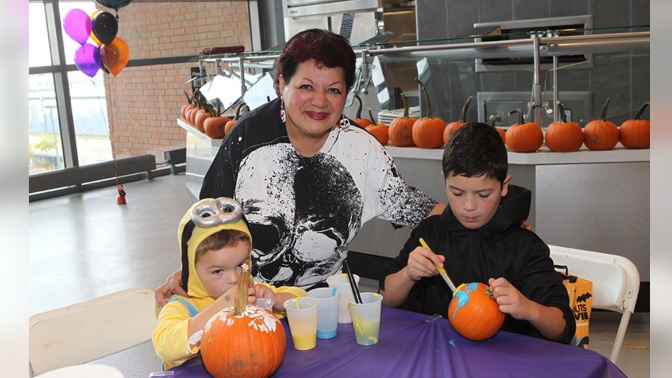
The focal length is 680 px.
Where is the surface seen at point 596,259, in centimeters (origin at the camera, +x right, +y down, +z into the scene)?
(91, 25, 237)

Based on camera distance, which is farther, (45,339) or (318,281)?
(318,281)

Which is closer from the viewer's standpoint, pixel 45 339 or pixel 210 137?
pixel 45 339

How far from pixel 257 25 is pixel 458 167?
31.7 feet

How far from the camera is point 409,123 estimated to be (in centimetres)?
435

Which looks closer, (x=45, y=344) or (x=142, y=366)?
(x=45, y=344)

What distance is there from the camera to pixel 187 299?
6.54 feet

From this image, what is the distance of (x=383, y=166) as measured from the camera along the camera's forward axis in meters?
2.52

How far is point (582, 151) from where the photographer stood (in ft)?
12.5

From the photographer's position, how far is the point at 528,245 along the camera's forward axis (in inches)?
83.6

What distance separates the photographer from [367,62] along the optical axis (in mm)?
4397

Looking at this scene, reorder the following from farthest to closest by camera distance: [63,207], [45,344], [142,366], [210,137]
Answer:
[63,207], [210,137], [142,366], [45,344]

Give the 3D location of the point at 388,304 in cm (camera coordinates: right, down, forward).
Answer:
(17, 37, 218)

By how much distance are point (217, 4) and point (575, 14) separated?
246 inches

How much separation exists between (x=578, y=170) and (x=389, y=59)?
1412 mm

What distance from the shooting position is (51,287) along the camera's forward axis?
5337mm

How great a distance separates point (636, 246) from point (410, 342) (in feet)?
8.13

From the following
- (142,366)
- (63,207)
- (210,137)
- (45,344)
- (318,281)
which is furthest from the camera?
(63,207)

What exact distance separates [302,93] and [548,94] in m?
2.09

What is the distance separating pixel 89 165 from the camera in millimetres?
9340

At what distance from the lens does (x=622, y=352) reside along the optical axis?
3.54 m

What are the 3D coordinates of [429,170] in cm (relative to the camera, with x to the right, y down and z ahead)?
(59, -12, 429)

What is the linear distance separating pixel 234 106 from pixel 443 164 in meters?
3.89
